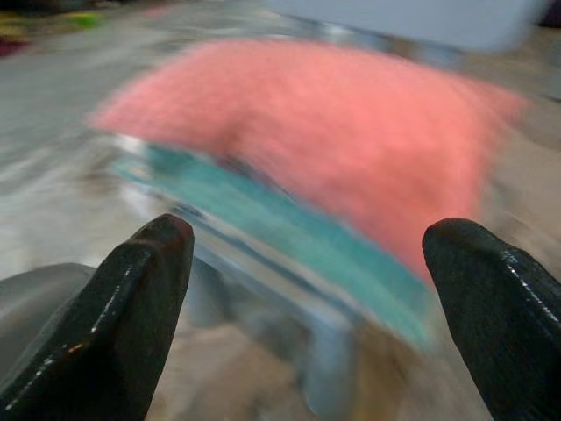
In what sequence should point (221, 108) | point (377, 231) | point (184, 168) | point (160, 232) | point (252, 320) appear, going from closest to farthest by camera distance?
point (160, 232) → point (377, 231) → point (221, 108) → point (184, 168) → point (252, 320)

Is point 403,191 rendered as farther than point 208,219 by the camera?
No

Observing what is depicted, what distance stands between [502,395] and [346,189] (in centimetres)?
21.5

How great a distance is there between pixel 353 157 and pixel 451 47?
230 millimetres

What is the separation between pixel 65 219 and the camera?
0.917 m

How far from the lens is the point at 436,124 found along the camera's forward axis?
0.959ft

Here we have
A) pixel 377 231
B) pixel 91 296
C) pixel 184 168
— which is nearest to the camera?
pixel 91 296

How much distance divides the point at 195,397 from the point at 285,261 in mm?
390

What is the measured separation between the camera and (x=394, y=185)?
10.58 inches

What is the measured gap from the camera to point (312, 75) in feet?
1.092

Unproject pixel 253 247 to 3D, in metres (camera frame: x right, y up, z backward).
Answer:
(-0.026, -0.042, -0.373)

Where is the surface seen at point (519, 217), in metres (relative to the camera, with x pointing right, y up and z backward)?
(0.562, -0.024, -0.832)

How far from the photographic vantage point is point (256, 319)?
2.297 feet

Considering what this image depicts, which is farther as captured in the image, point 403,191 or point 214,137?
point 214,137

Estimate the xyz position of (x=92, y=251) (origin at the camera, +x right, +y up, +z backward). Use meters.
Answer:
(-0.438, -0.102, -0.840)

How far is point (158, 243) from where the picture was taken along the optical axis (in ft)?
0.254

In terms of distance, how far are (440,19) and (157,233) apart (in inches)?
16.84

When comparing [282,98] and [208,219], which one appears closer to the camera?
[282,98]

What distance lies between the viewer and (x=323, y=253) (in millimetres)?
337

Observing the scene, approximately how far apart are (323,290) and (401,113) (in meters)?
0.170

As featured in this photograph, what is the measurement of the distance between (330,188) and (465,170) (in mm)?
109

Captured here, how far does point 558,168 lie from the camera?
91.5 centimetres

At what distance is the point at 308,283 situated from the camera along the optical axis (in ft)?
1.116
